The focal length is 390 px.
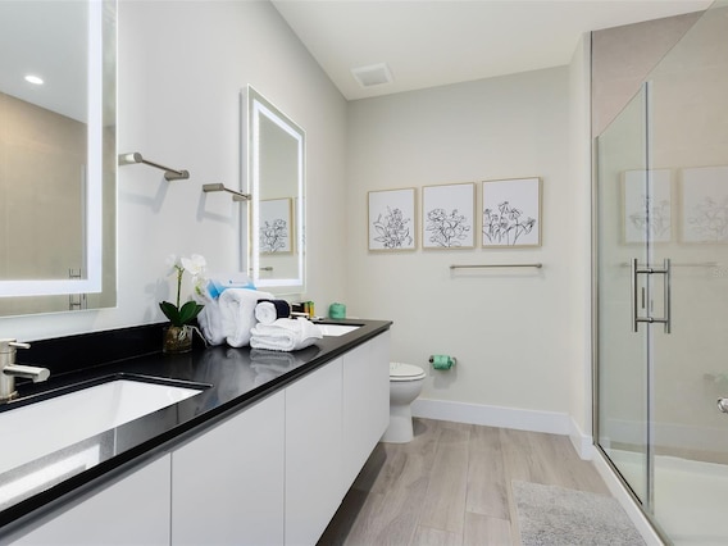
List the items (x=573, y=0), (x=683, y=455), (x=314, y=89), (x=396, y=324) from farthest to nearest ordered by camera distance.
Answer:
(x=396, y=324)
(x=314, y=89)
(x=573, y=0)
(x=683, y=455)

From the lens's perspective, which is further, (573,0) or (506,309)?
(506,309)

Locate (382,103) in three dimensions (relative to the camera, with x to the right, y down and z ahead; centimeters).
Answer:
(14, -135, 312)

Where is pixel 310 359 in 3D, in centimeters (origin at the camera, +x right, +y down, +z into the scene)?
(-17, 27, 120)

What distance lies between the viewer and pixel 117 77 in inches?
45.6

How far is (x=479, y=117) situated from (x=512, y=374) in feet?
6.11

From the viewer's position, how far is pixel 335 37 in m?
2.33

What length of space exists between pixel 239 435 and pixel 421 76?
272cm

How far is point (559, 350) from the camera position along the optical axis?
2.73 metres

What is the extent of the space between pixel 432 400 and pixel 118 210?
2.46 metres

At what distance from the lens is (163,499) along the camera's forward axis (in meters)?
0.65

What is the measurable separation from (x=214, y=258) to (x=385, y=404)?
116 cm

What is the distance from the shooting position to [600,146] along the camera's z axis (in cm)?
230

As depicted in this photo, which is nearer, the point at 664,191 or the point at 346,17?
the point at 664,191

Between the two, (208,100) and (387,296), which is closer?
(208,100)

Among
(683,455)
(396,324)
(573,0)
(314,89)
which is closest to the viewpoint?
(683,455)

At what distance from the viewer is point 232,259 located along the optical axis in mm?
1743

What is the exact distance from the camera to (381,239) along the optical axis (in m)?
3.08

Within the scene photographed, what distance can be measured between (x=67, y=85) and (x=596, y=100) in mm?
2567

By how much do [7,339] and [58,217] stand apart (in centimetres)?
33

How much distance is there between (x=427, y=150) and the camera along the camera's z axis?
9.84ft

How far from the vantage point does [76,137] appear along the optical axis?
1.04 m

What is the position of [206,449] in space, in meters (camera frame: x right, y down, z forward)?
(-0.31, 0.35, 0.76)
